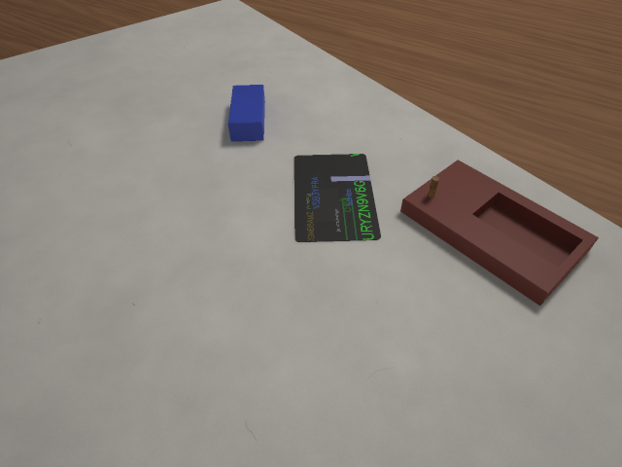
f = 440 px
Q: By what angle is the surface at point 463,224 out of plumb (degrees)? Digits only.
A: 90
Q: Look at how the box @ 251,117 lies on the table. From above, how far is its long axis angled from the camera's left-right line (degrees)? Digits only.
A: 87
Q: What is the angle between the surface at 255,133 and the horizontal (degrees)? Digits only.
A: 90
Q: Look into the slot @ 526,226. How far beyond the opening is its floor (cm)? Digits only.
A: 1
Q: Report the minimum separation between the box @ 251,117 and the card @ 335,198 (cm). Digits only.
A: 3
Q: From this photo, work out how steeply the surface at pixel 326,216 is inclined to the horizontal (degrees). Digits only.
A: 0
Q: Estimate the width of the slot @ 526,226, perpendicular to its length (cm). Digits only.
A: 3
